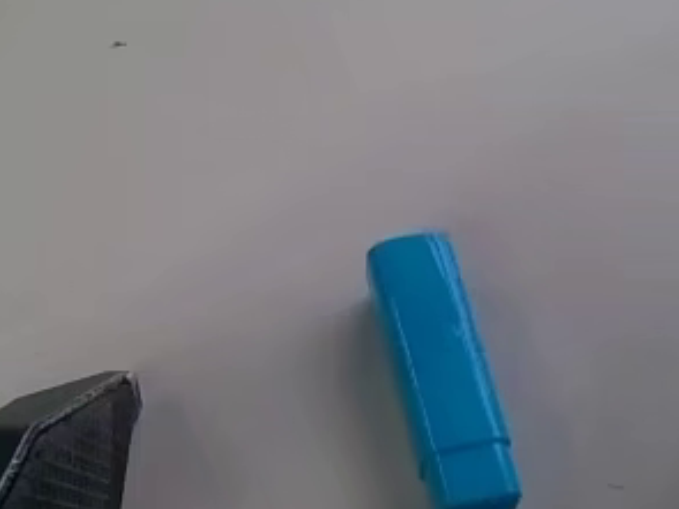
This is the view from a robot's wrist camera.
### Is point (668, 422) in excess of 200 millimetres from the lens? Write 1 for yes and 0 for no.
0

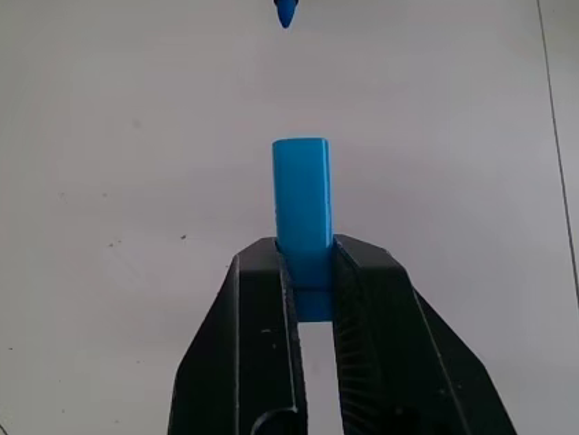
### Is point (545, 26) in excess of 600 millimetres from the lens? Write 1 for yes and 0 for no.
0

